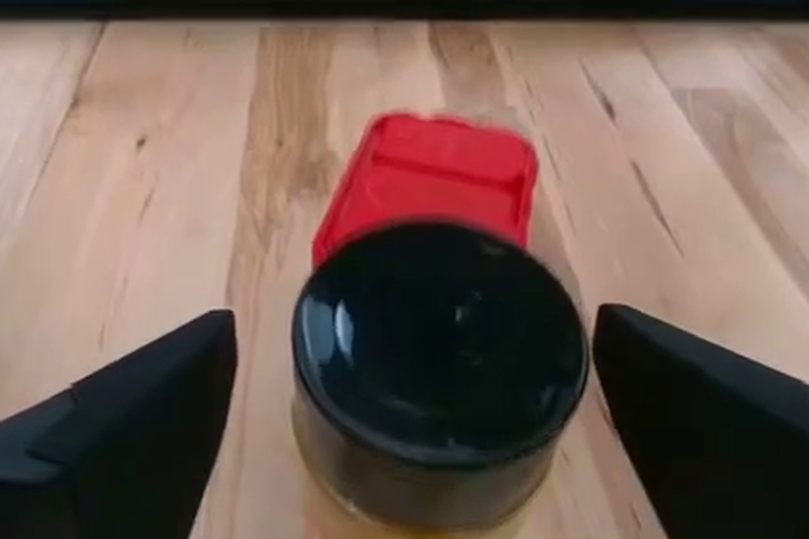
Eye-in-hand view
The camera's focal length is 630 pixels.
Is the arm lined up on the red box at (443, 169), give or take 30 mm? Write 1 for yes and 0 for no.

1

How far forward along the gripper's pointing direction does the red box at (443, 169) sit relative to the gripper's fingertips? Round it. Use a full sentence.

Looking down the gripper's axis, the fingertips are behind the red box at (443, 169) by 6 cm.

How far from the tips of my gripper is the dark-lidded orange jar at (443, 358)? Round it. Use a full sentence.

Right now, the dark-lidded orange jar at (443, 358) is 2 cm from the gripper tips.

